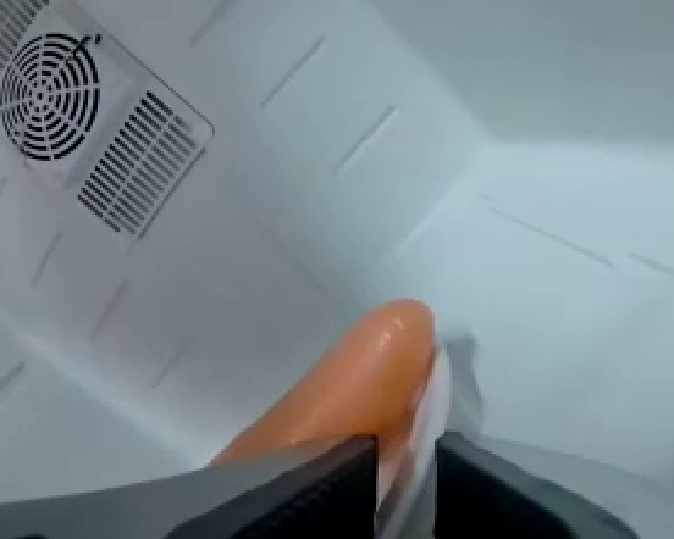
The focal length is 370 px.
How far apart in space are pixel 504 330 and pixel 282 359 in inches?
7.14

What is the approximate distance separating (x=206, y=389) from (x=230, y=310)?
0.070 meters

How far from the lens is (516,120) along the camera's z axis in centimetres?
17.3

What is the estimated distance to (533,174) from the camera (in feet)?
0.532

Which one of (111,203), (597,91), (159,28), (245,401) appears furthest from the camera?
(245,401)

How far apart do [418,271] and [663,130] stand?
14.1 centimetres

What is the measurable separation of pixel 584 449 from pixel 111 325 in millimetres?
292

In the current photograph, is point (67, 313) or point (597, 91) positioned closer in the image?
point (597, 91)

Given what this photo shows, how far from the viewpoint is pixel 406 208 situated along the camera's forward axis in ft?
0.771

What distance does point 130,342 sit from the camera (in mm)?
262

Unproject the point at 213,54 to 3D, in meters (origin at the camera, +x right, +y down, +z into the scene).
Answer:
(-0.077, -0.126, 0.200)

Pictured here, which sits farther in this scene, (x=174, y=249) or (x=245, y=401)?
(x=245, y=401)

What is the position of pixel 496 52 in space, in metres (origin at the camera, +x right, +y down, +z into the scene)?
(0.068, -0.097, 0.136)

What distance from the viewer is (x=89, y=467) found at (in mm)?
227

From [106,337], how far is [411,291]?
226mm

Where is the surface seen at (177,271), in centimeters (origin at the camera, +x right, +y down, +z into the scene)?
(-10.8, 0.2, 24.6)

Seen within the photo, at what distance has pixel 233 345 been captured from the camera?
0.264 meters

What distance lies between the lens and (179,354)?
0.266 metres

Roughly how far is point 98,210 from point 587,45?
0.916 feet

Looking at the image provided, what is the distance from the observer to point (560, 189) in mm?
137

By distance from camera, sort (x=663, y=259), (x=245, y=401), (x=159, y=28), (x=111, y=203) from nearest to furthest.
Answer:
(x=663, y=259) < (x=159, y=28) < (x=111, y=203) < (x=245, y=401)

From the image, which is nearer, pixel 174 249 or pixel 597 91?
pixel 597 91

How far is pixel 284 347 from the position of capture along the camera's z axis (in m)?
0.264
